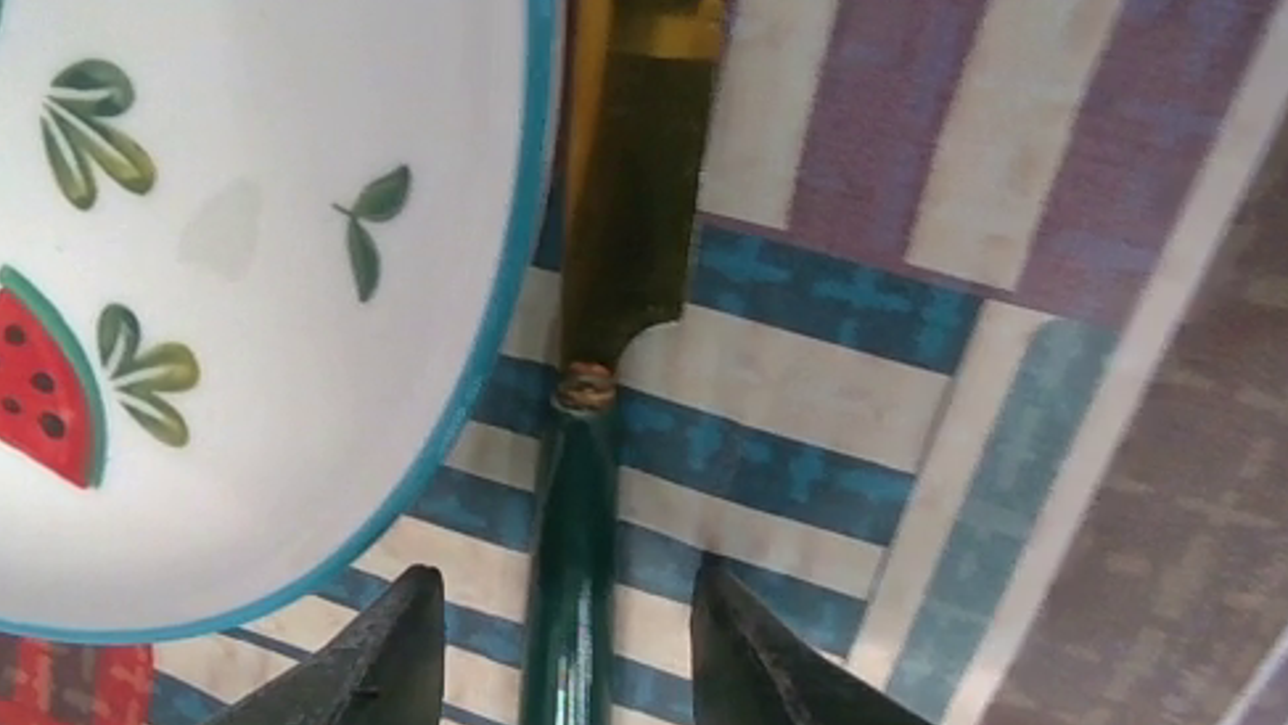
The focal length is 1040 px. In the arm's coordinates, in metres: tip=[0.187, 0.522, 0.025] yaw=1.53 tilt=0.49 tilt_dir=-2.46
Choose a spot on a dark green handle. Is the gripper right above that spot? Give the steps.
Dark green handle: at (572, 631)
Spot straight below the gripper: (569, 579)
Offset right in the picture ≈ 0.001 m
Offset up in the picture ≈ -0.009 m
Picture right, in the arm's axes = (cos(yaw), sin(yaw)) = (cos(1.53), sin(1.53)) = (0.041, 0.999)
Picture up, in the arm's axes = (-sin(yaw), cos(yaw)) = (-0.999, 0.041)
Move = offset right × picture right + offset up × picture up = 0.001 × (0.041, 0.999) + (-0.009) × (-0.999, 0.041) = (0.009, 0.001) m
Goal = tip + move = (0.187, 0.522) + (0.009, 0.001) = (0.196, 0.523) m
Length of the move = √(0.009² + 0.001²) = 0.009 m
Lined up (within 0.02 m)? 0.009 < 0.02, so yes
